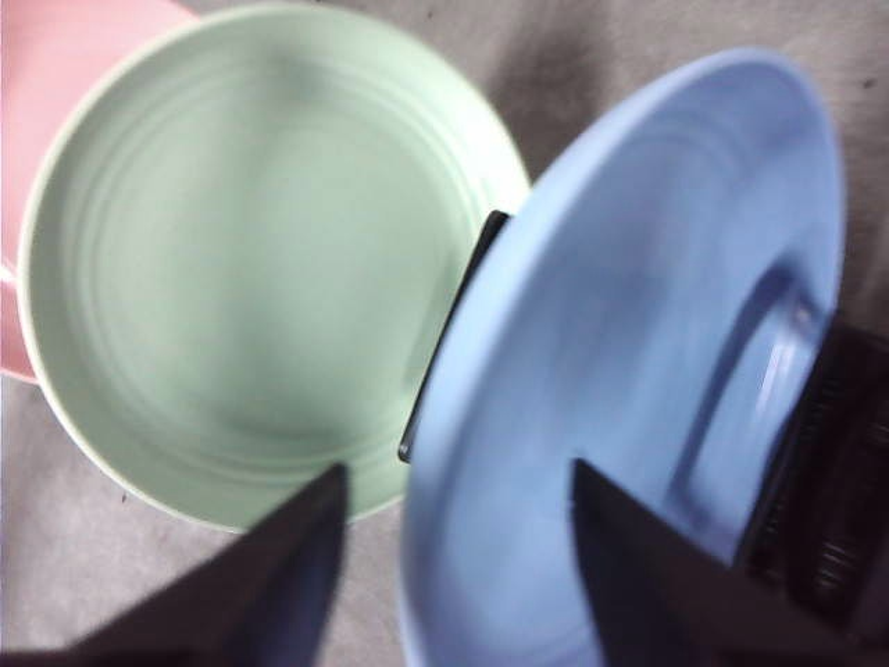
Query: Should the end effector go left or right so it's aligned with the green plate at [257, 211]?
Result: Left
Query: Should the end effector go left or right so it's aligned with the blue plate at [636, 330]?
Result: Right
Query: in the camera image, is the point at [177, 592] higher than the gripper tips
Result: No
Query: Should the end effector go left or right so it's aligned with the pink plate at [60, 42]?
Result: Left
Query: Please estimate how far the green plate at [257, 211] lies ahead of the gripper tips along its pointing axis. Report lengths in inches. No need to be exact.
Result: Around 5 in
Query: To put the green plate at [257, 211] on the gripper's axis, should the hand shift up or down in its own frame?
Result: Up
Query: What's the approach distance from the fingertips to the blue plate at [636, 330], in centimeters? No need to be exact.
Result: Around 6 cm
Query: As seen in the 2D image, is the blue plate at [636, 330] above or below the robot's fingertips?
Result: Above
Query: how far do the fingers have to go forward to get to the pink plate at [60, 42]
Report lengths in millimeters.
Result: Around 238 mm
